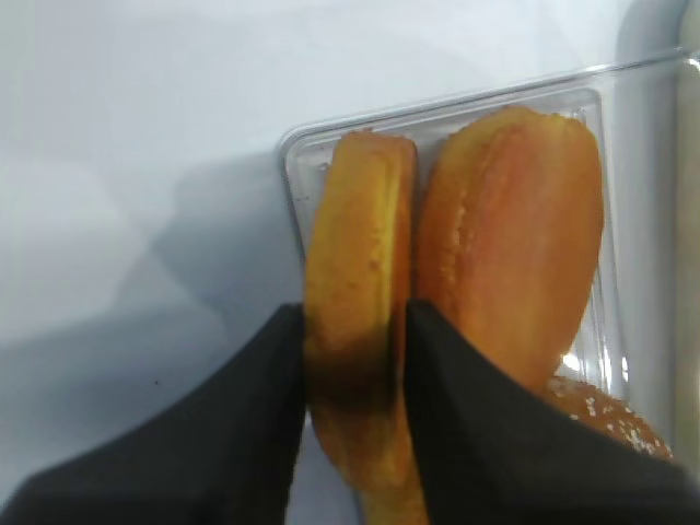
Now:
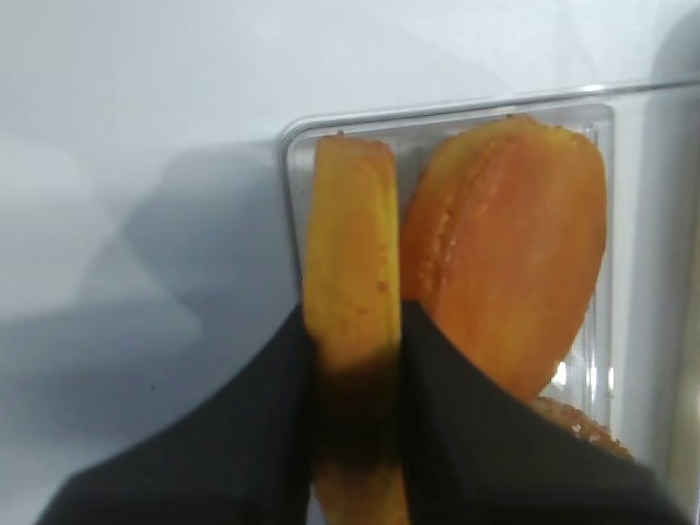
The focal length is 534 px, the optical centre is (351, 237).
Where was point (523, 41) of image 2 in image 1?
[503, 35]
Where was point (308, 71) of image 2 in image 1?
[303, 82]
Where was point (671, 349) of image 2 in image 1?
[679, 319]
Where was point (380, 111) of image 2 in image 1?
[373, 113]
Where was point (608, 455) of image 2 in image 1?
on the gripper
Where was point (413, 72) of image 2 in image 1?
[402, 74]
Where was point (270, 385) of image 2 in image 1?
on the gripper
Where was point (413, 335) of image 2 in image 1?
on the gripper
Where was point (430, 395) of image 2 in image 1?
on the gripper
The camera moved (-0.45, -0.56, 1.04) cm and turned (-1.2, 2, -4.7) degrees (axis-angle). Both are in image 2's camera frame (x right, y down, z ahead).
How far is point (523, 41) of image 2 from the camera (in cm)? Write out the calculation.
Same point in image 1: (503, 35)
Lens distortion: small
With the camera's turn undone = (503, 35) rotated by (1.2, -2, 4.7) degrees = (501, 37)
Parallax in x = 501 - 523 = -22 px
Pixels from centre = 501 - 351 = 150 px
Depth = (focal length * move right - pixels from centre * move ahead) / parallax = (534 * (-0.45) - 150 * 1.04) / (-22) = (-240.3 - 156) / (-22) = -396.3 / (-22) = 18.0 cm
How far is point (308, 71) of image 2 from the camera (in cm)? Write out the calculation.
Same point in image 1: (303, 82)
Lens distortion: small
With the camera's turn undone = (303, 82) rotated by (1.2, -2, 4.7) degrees = (297, 65)
Parallax in x = 297 - 308 = -11 px
Pixels from centre = 297 - 351 = -54 px
Depth = (focal length * move right - pixels from centre * move ahead) / parallax = (534 * (-0.45) - (-54) * 1.04) / (-11) = (-240.3 - (-56.16)) / (-11) = -184.14 / (-11) = 16.7 cm
